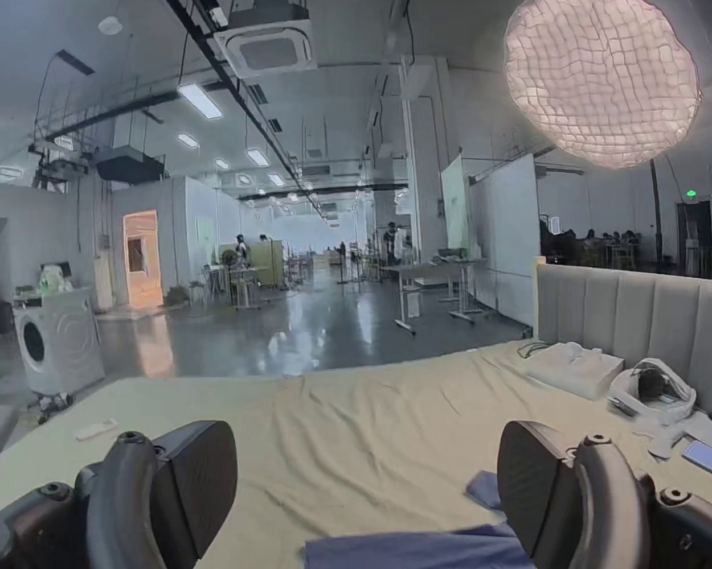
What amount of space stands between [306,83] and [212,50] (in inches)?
151.76

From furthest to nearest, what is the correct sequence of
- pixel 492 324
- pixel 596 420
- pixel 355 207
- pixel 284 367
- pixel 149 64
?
1. pixel 355 207
2. pixel 149 64
3. pixel 492 324
4. pixel 284 367
5. pixel 596 420

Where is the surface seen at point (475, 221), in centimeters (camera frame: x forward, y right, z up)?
(431.7, 169.4, 89.4)

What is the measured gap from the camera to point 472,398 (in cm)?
89.7

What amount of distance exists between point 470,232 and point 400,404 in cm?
354.0

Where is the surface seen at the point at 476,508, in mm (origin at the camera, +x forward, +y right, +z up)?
(464, 210, -405)

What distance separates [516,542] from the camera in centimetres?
36.1

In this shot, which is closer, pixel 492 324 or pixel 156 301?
pixel 492 324

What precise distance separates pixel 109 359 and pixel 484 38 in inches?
320.03

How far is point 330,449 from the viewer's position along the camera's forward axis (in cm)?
71.2

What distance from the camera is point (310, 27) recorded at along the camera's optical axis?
2550 millimetres

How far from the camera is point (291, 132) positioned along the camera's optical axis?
7.52 meters

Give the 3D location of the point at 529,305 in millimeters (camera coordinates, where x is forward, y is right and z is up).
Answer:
(2998, 1772, -219)

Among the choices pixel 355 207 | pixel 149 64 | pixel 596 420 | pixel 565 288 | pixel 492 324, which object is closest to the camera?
pixel 596 420

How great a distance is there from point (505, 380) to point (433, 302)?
4040 mm

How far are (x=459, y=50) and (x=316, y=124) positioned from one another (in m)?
3.94

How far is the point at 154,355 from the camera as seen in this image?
323.7cm

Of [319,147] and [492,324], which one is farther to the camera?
[319,147]

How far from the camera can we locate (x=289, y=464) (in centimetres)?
65.3

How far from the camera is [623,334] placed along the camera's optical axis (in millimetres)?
801

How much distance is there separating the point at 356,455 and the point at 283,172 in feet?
25.28

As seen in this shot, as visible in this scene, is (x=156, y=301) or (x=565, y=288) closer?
(x=565, y=288)

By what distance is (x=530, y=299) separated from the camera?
116.53 inches
